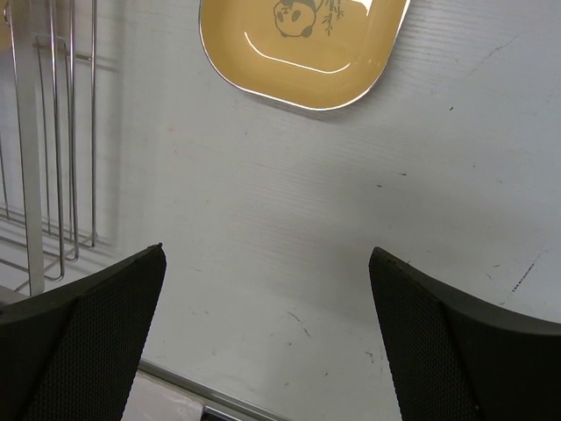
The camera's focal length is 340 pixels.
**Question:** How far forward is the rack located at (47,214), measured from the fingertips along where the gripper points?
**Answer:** 17.6 cm

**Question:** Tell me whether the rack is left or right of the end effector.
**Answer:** left

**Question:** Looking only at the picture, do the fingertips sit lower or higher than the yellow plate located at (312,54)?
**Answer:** lower

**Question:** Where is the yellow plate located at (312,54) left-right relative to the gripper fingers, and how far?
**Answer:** 3.0 cm to the right

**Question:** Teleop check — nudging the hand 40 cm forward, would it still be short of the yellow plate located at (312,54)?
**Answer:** no

